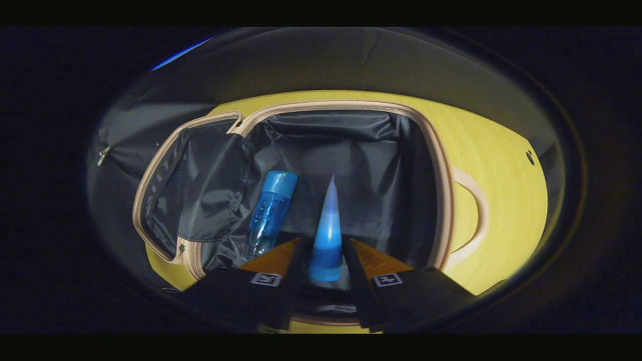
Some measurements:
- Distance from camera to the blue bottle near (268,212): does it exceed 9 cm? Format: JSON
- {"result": true}
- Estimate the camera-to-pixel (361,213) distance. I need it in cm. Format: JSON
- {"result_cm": 16.8}
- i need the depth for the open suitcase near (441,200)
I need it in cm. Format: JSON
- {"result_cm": 10.2}
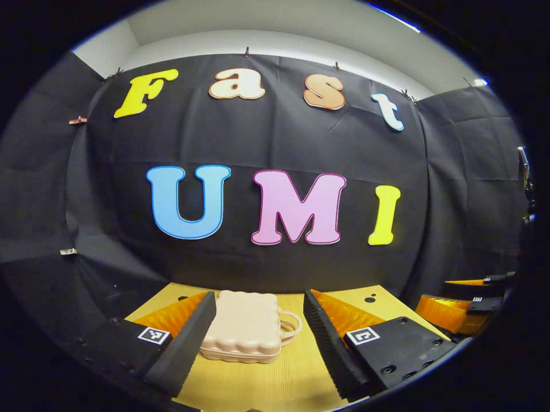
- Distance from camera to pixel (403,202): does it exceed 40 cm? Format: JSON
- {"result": true}
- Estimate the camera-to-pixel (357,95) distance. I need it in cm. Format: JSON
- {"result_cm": 66.6}
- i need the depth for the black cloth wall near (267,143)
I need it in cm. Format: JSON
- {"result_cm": 65.6}
